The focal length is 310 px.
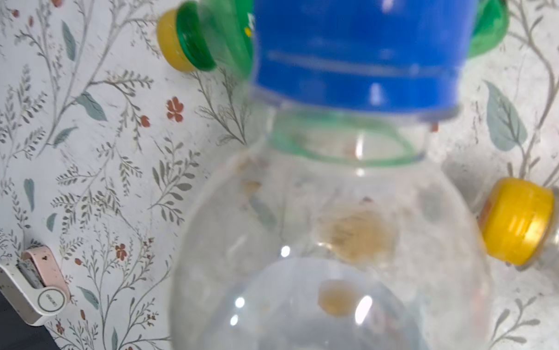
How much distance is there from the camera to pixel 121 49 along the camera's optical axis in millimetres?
256

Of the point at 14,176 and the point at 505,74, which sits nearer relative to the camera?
the point at 505,74

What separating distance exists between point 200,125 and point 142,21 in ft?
0.275

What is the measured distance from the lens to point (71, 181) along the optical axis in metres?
0.300

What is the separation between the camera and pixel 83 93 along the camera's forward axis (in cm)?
28.1

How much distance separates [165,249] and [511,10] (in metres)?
0.255

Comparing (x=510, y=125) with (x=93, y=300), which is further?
(x=93, y=300)

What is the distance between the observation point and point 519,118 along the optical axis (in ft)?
0.441

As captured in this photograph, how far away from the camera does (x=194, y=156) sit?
0.229 m

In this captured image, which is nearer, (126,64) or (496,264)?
(496,264)

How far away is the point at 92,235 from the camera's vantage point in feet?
0.961

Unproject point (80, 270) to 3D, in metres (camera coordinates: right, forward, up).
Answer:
(-0.187, 0.308, -0.086)

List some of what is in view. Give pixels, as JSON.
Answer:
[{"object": "clear blue-capped bottle", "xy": [324, 285]}]

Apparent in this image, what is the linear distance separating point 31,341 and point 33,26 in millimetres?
338

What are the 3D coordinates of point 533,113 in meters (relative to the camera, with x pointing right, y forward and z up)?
(0.114, 0.132, 0.026)

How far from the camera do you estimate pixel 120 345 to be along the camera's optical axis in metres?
0.289

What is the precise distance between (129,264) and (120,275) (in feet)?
0.055

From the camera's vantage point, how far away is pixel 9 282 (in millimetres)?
292
